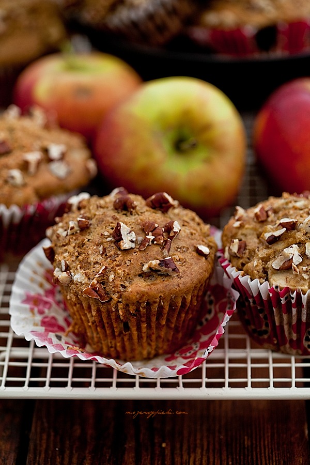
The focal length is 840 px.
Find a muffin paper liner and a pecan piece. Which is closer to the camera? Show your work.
Muffin paper liner: pixel (56, 320), depth: about 39.2 cm
Pecan piece: pixel (161, 266), depth: about 35.0 cm
Compare the depths: 35.0 < 39.2
Answer: pecan piece
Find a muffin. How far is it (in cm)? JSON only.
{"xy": [132, 272], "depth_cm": 35.3}
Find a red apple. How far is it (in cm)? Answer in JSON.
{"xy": [174, 143], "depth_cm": 44.1}
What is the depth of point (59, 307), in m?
0.397
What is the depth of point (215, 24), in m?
0.515
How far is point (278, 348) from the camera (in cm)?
38.2
